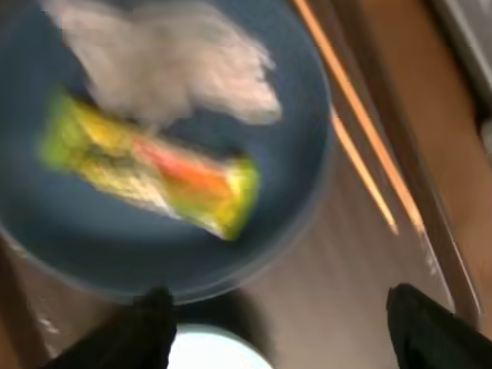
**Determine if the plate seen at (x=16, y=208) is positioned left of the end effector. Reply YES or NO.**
YES

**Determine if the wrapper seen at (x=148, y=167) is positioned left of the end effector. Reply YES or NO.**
YES

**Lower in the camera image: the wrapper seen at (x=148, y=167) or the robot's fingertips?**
the robot's fingertips

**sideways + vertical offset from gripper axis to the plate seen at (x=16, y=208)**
14cm to the left, then 3cm down

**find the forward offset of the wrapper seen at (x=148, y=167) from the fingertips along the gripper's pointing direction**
14cm

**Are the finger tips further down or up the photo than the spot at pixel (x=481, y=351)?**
up

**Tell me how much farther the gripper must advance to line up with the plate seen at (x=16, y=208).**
10cm

